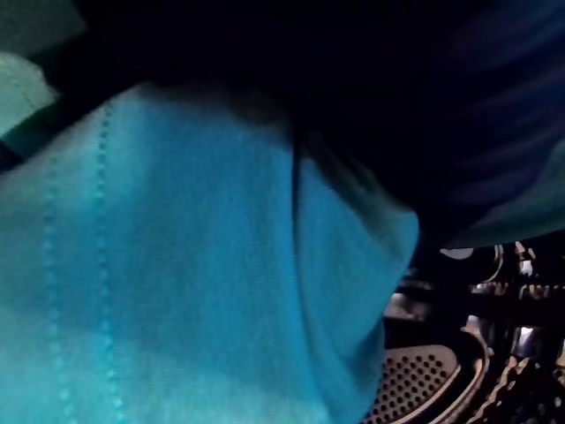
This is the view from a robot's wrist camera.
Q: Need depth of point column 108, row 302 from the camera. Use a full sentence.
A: In this image, the depth of point column 108, row 302 is roughly 0.070 m.
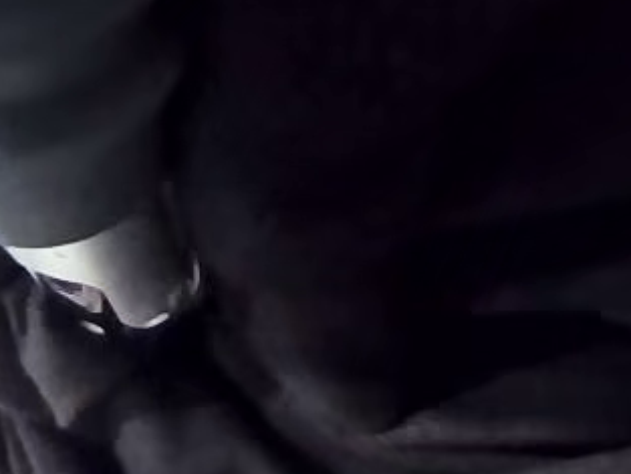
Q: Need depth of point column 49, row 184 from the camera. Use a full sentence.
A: In this image, the depth of point column 49, row 184 is roughly 0.068 m.
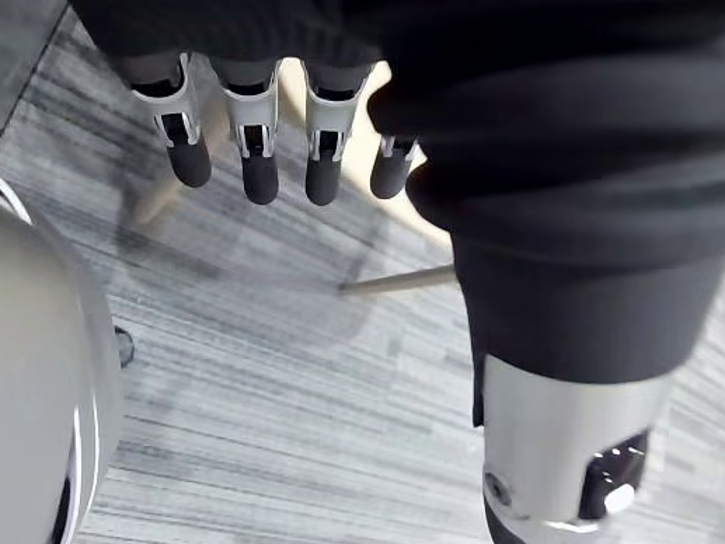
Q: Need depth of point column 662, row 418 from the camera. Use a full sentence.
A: In this image, the depth of point column 662, row 418 is roughly 1.169 m.
